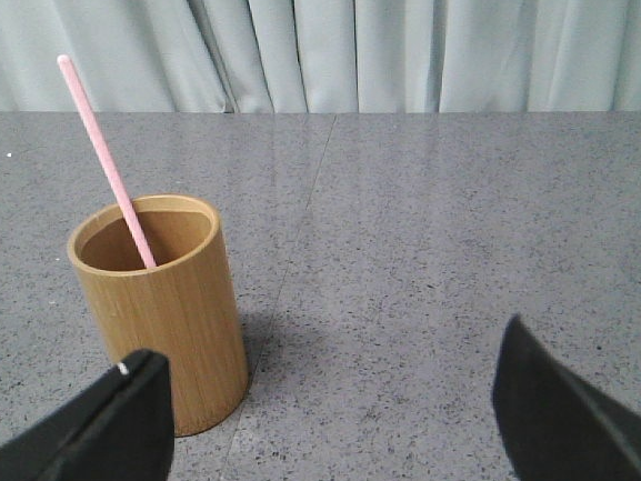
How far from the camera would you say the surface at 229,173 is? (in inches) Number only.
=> 24.8
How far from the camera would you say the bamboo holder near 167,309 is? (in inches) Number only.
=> 11.4
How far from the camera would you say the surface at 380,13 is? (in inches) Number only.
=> 26.5
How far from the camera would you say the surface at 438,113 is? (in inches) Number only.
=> 28.8
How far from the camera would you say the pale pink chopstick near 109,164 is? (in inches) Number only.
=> 12.6
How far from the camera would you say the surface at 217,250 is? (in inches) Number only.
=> 11.9
